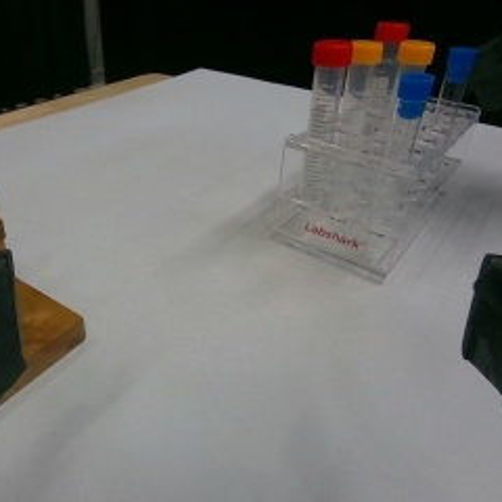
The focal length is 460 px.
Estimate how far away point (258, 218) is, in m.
0.34
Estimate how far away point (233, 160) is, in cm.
42.7
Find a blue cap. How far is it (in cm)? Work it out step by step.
Pixel: (415, 82)
Endpoints: (407, 118), (419, 72)
Size in the image = √((419 − 407)² + (118 − 72)²) = 48 px
Real size ≈ 2.3 cm
Depth = focal length × real size / size in the image = 460 × 2.3 / 48 = 22.0 cm
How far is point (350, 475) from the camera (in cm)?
17.6
